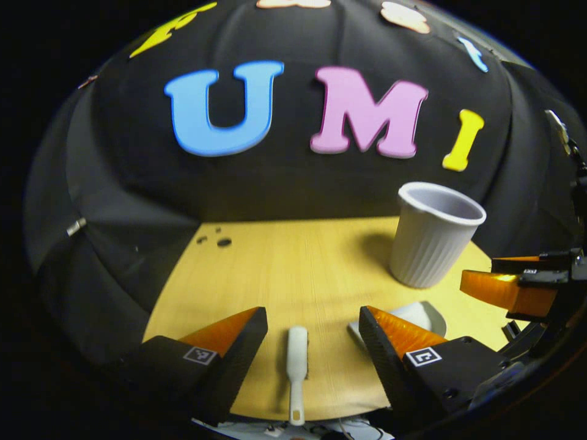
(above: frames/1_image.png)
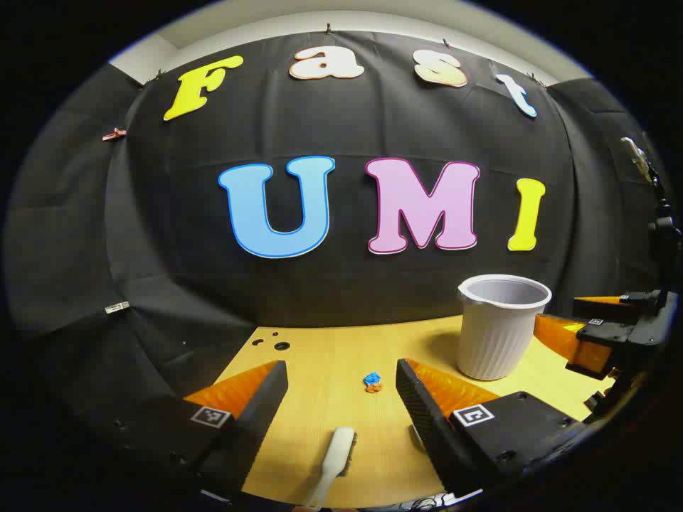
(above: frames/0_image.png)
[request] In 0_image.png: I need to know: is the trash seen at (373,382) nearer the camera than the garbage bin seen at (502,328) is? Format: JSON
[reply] {"answer": false}
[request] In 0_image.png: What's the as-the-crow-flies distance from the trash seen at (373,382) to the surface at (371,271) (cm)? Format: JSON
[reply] {"answer_cm": 35.7}
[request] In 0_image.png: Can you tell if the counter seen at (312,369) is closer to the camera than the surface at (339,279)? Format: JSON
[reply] {"answer": true}
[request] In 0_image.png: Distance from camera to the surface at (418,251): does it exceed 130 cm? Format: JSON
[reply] {"answer": false}
